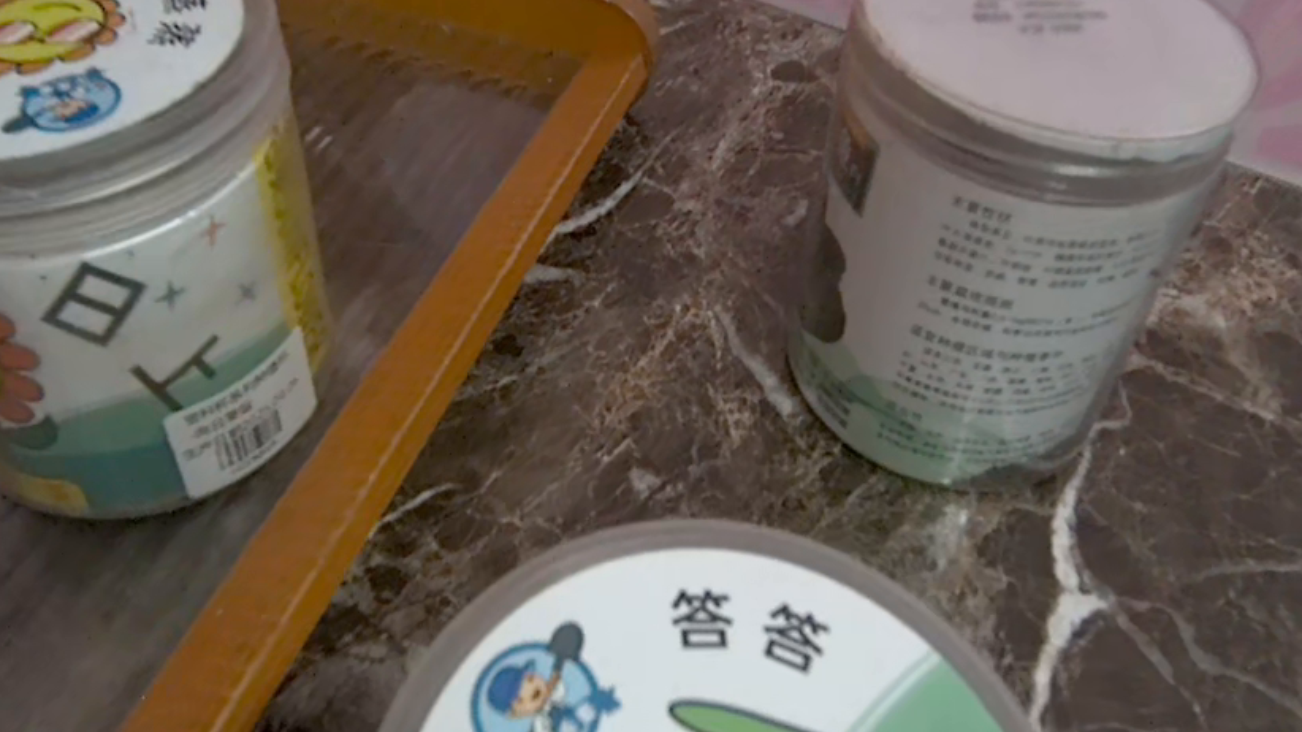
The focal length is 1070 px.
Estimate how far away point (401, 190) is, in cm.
32.3
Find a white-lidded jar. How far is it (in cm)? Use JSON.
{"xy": [1047, 83], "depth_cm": 21.1}
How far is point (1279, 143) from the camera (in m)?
0.456
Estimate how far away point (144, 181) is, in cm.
17.9
